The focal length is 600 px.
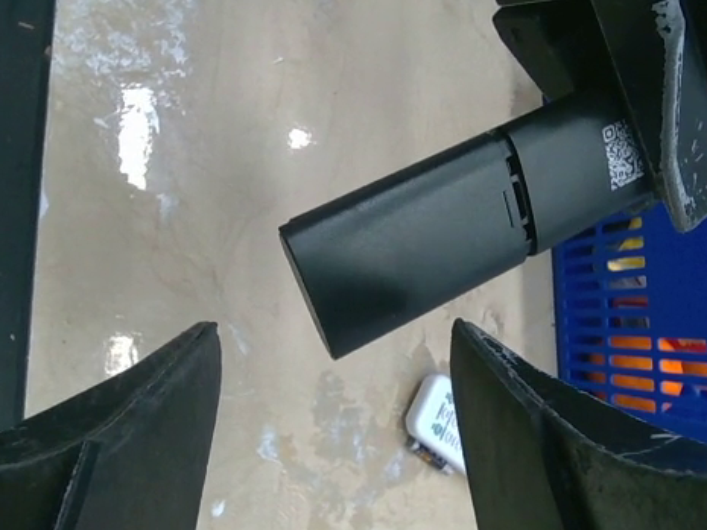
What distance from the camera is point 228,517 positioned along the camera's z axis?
0.356 meters

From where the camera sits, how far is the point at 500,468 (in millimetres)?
102

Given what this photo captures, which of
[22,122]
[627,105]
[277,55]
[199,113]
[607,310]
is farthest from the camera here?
[607,310]

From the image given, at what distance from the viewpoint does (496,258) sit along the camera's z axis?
16.1 cm

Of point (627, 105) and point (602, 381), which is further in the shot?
point (602, 381)

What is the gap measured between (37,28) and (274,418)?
0.890 ft

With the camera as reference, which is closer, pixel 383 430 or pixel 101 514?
pixel 101 514

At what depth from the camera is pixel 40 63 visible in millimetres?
333

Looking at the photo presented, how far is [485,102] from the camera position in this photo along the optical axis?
52.0cm

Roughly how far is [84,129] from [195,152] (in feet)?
0.214

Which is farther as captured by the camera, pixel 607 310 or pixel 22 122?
pixel 607 310

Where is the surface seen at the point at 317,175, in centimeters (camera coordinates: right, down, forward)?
(-2.6, -6.3, 41.8)

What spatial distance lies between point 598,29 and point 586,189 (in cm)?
4.6

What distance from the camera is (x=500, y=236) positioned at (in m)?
0.160

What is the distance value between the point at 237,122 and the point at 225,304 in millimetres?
119

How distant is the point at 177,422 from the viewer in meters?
0.106

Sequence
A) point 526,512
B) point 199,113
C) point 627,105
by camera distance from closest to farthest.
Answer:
1. point 526,512
2. point 627,105
3. point 199,113

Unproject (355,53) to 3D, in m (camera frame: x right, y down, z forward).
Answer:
(0.001, -0.159, 0.448)

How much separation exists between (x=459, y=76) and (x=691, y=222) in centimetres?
36.0

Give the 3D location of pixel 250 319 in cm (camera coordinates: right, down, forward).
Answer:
(-6.6, 3.5, 37.8)

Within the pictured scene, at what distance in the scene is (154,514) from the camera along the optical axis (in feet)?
0.306

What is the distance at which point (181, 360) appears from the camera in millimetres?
111

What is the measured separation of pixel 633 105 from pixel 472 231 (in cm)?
5.5
